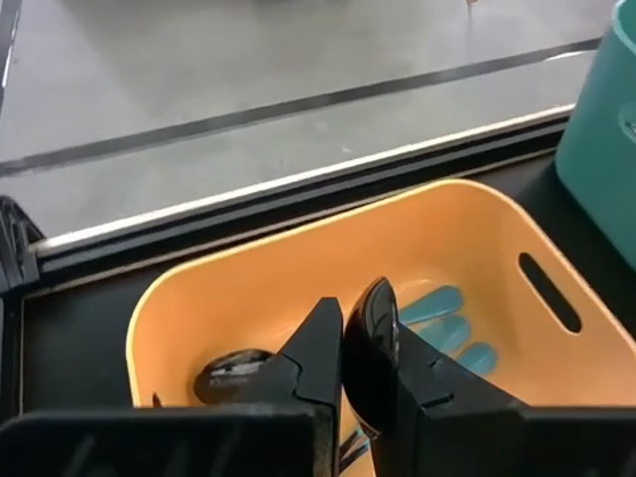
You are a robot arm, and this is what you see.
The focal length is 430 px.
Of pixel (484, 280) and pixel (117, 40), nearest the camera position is pixel (484, 280).
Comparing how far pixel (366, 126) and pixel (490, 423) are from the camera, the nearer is pixel (490, 423).
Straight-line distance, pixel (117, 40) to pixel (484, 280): 2.10 m.
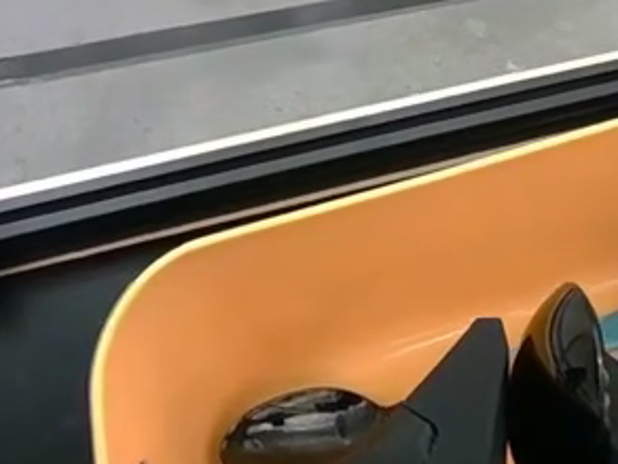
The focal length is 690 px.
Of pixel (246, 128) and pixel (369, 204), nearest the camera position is pixel (369, 204).
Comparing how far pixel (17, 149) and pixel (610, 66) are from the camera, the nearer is pixel (610, 66).
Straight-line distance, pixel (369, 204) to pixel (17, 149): 1.42 m.
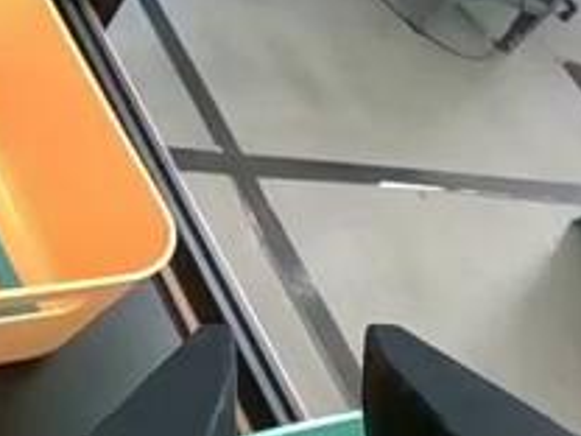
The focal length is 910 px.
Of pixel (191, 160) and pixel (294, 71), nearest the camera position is pixel (191, 160).
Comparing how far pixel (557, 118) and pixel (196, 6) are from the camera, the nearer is pixel (196, 6).
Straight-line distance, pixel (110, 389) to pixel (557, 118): 3.28 m.
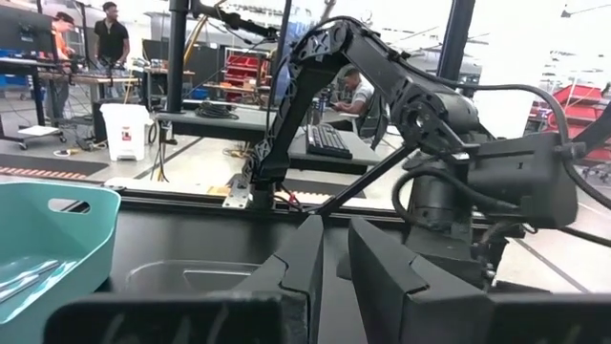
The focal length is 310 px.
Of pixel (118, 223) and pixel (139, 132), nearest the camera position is pixel (118, 223).
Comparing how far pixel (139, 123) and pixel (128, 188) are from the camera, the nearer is pixel (128, 188).
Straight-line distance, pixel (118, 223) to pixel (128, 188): 0.15 m.
